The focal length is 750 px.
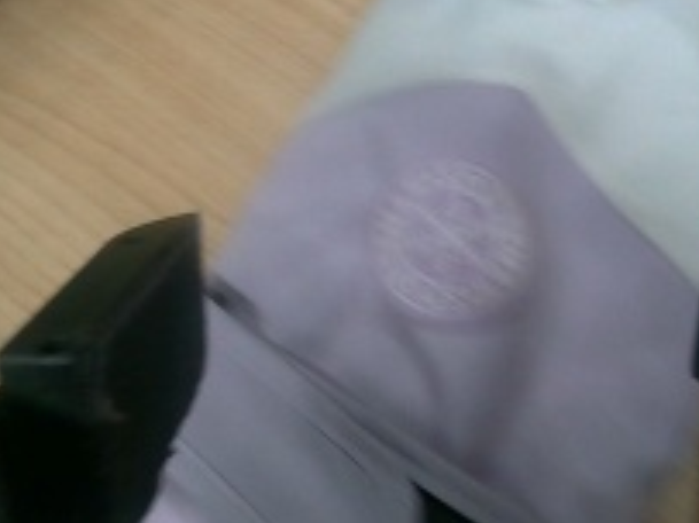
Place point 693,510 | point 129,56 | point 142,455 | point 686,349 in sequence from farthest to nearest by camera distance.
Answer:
point 129,56, point 693,510, point 686,349, point 142,455

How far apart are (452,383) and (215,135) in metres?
0.141

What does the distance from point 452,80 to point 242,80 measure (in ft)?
0.390

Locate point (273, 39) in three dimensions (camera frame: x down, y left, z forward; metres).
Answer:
(-0.074, 0.025, 0.249)

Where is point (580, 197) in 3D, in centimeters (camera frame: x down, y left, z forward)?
(-1.1, -4.1, 13.2)

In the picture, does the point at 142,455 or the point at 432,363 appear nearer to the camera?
the point at 142,455

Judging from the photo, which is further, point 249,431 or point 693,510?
point 693,510

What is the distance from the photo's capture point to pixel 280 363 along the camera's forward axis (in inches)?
4.92

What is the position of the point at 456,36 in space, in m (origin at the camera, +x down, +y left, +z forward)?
(-0.045, -0.022, 0.148)

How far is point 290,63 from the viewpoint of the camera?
244 mm

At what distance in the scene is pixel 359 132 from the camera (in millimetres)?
143

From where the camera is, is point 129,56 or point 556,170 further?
point 129,56

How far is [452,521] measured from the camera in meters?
0.115

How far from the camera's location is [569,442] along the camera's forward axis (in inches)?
4.77

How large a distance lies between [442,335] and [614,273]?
0.032 meters

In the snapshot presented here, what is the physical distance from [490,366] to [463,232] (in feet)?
0.076

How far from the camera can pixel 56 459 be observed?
71 millimetres

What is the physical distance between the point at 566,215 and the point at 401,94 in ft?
0.129

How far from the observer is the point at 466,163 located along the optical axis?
0.433 ft

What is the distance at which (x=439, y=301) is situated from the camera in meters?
0.126

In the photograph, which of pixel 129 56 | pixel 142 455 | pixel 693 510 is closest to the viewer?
pixel 142 455

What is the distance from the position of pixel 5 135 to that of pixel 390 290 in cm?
17.5

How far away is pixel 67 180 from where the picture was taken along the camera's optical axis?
237 millimetres
